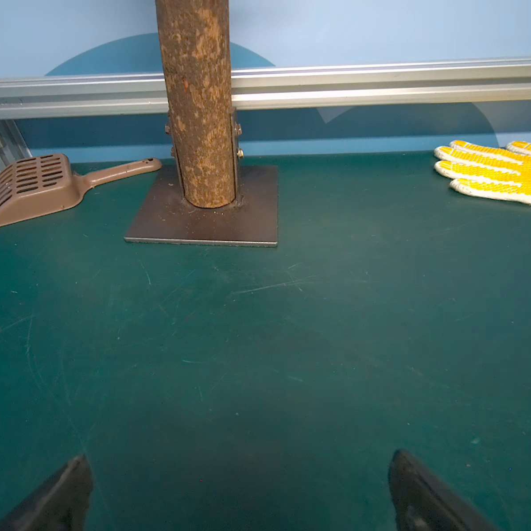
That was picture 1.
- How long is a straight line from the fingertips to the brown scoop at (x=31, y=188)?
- 33.8 cm
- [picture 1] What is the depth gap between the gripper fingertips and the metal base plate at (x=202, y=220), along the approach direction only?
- 21.7 cm
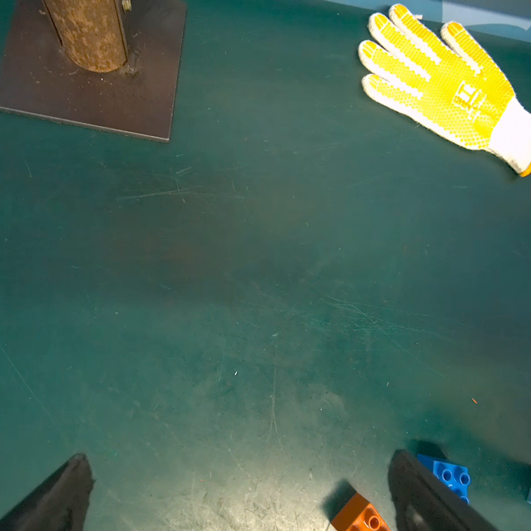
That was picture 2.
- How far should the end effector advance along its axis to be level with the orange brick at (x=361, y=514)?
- 6.0 cm
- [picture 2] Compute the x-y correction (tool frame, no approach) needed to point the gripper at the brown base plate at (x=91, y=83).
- Left: 13.3 cm and up: 11.5 cm
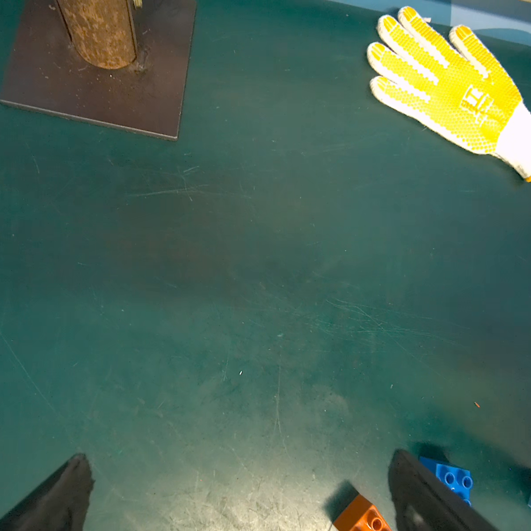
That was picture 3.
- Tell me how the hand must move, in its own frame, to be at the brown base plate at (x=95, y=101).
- Left: 12.6 cm, up: 10.1 cm and forward: 23.6 cm
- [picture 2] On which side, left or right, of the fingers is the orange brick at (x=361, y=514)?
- Right
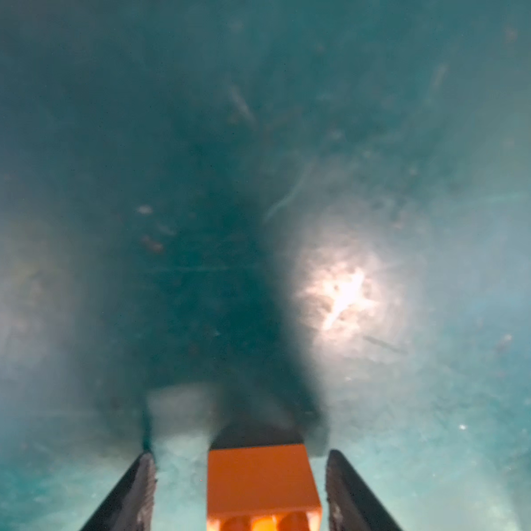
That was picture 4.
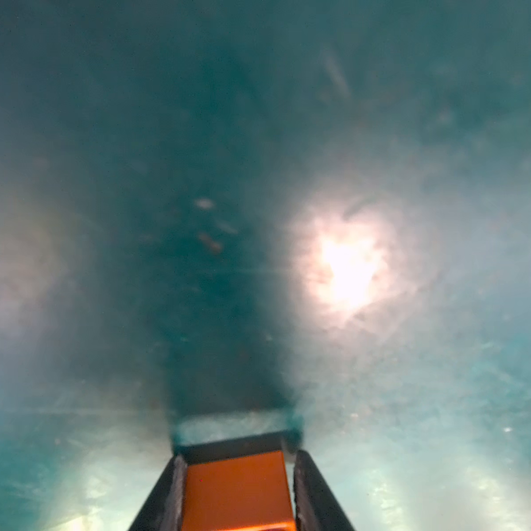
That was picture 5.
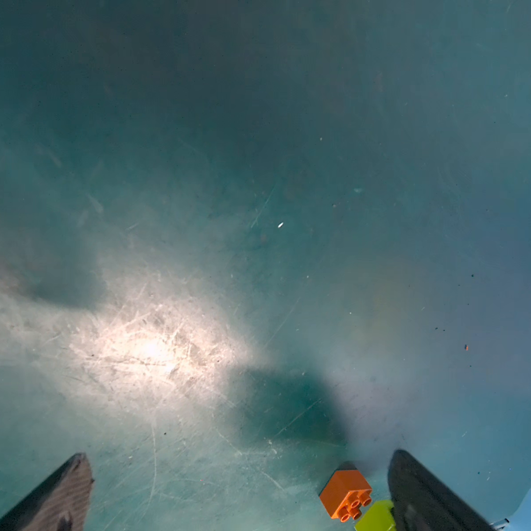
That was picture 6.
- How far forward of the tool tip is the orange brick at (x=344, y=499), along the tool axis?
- 8.4 cm
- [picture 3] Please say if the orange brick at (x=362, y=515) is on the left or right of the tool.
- Right
